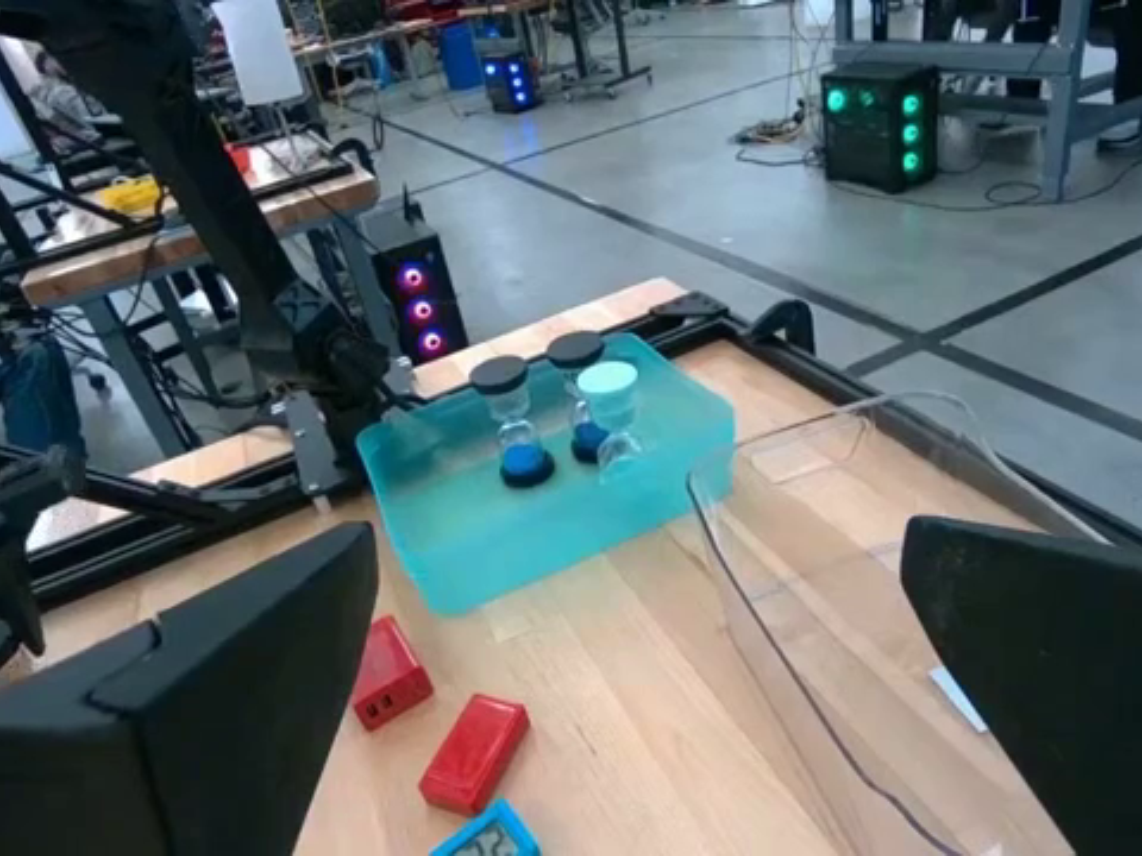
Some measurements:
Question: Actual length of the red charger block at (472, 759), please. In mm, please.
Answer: 62

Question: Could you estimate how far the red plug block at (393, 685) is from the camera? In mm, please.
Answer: 455

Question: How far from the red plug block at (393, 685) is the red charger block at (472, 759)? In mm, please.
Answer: 74

